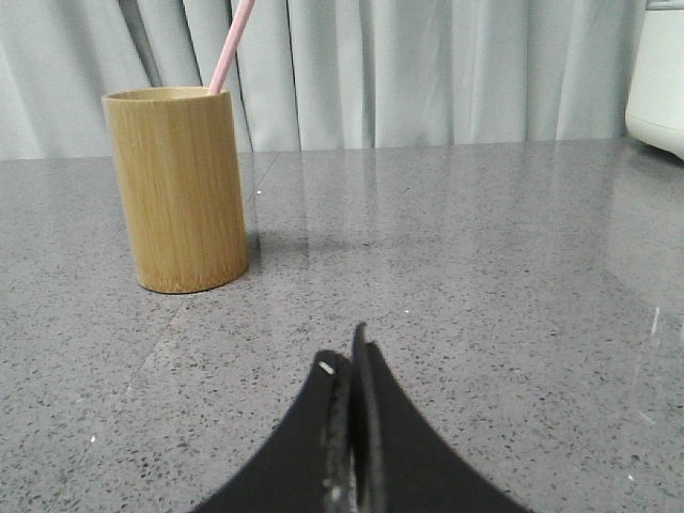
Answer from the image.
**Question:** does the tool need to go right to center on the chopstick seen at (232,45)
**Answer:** No.

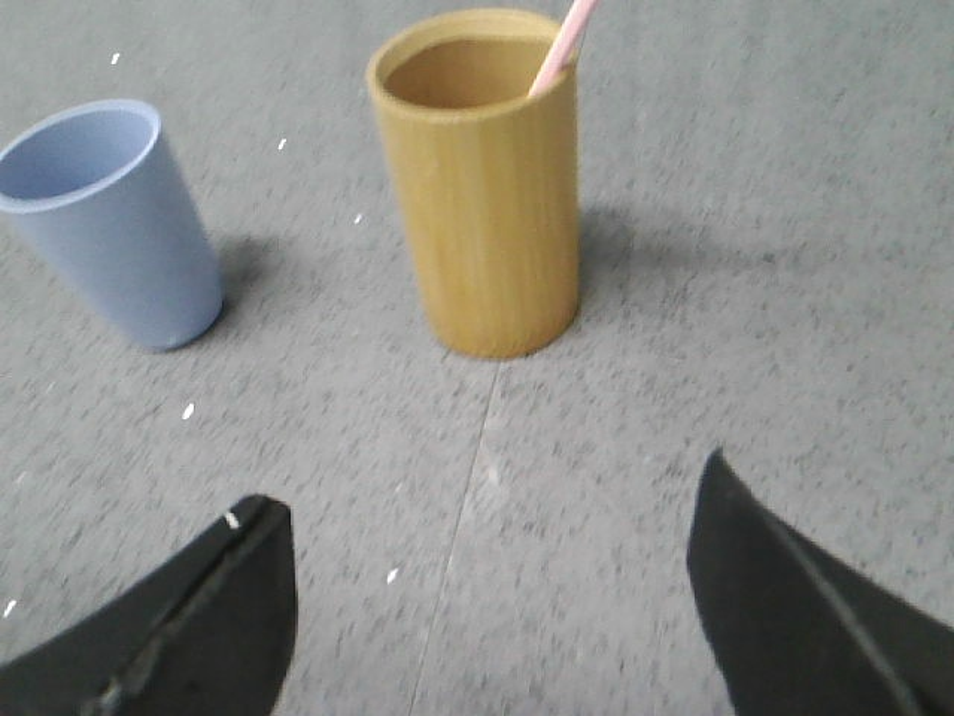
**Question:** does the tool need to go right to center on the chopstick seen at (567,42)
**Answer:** Yes.

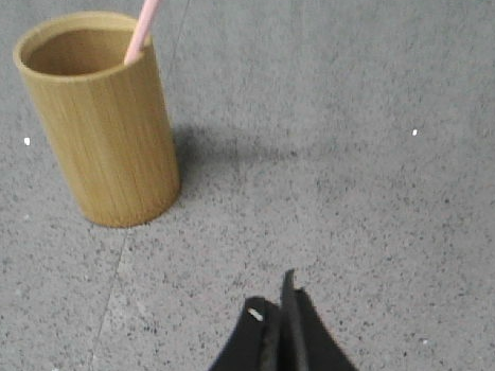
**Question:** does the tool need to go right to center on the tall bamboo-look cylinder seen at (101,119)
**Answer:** No.

